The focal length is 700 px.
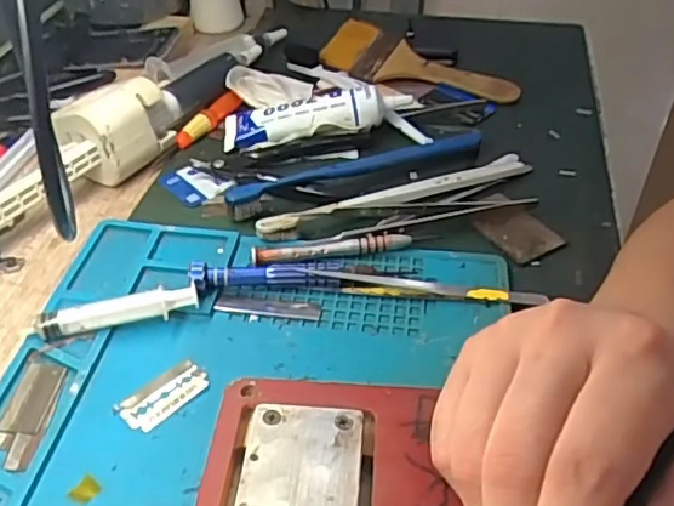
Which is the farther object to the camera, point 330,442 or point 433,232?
point 433,232

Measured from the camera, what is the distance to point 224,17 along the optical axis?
653 millimetres

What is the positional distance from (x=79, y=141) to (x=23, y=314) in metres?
0.131

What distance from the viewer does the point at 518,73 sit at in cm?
56.3

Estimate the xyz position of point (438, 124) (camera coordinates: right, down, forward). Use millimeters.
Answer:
(75, -96, 520)

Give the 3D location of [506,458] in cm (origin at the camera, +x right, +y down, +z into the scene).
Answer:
(4.6, 5.6, 18.9)

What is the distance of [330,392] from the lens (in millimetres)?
264

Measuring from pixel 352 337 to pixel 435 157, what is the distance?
16.9cm

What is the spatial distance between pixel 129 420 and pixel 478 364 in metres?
0.179

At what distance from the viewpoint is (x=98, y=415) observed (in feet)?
1.063

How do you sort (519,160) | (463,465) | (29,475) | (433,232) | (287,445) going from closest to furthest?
(463,465) < (287,445) < (29,475) < (433,232) < (519,160)

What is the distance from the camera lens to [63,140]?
464mm

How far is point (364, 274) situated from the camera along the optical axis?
38.0 centimetres

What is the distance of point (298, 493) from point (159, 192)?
11.33 inches

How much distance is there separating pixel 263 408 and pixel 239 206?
0.198 m

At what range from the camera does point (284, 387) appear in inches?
10.49

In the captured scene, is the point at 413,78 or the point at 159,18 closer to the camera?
the point at 413,78

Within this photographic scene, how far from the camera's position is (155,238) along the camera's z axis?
0.418 meters

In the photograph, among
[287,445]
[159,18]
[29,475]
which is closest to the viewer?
[287,445]

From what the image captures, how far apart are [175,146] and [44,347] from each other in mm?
195

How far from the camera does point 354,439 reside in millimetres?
245

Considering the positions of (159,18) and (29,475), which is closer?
(29,475)

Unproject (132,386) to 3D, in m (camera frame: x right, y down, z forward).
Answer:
(-0.099, 0.065, 0.337)
